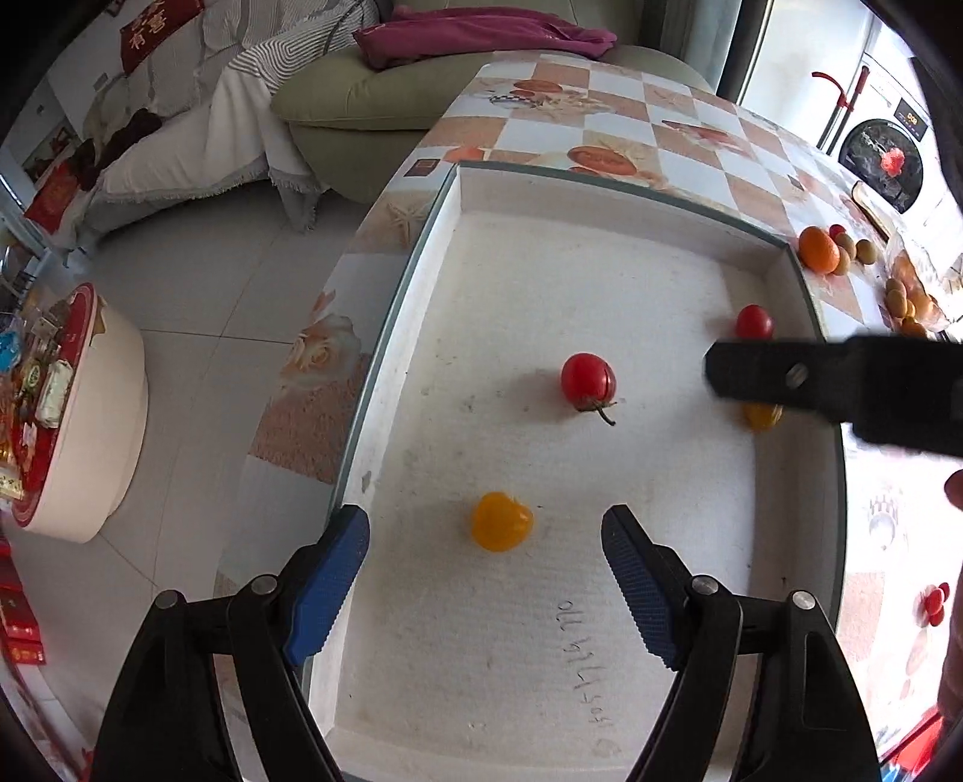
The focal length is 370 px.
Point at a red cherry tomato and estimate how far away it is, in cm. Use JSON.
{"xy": [587, 376], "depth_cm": 13.8}
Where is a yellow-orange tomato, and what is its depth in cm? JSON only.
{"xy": [503, 522], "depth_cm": 12.3}
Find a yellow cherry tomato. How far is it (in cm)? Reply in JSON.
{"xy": [760, 416], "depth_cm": 14.0}
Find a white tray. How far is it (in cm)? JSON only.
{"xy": [466, 663], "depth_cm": 12.0}
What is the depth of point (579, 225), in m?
0.194
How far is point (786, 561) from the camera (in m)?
0.125
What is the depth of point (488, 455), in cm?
14.9
